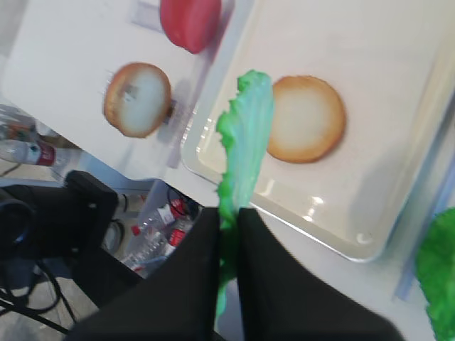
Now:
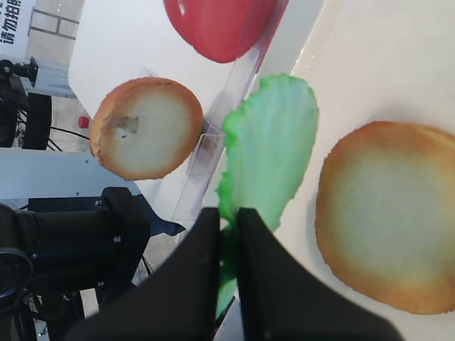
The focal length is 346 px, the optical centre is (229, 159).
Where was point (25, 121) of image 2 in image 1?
out of view
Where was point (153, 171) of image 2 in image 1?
[141, 132]
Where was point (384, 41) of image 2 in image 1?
[282, 40]
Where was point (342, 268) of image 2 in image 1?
[278, 150]
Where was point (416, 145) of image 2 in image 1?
[305, 82]
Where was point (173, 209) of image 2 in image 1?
[146, 169]
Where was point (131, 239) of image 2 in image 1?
[102, 205]
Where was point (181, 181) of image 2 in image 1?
[151, 147]
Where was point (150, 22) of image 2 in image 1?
[107, 40]
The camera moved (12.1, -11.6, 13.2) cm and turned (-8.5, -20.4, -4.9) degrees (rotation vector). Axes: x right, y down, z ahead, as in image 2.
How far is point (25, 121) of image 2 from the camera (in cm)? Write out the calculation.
Same point in image 1: out of view, so can't triangulate
Estimated depth ≈ 221.9 cm
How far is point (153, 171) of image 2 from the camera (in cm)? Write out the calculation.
Same point in image 1: (141, 132)
Lens distortion: small
Without the rotation = (141, 132) rotated by (8.5, 20.4, 4.9) degrees = (271, 78)
Shift in x = 271 - 153 = 118 px
Pixels from centre = 271 - 229 = 42 px
Depth = (focal length * move right - pixels from centre * move ahead) / shift = (346 * 12.1 - 42 * 13.2) / 118 = (4186.6 - 554.4) / 118 = 3632.2 / 118 = 30.8 cm
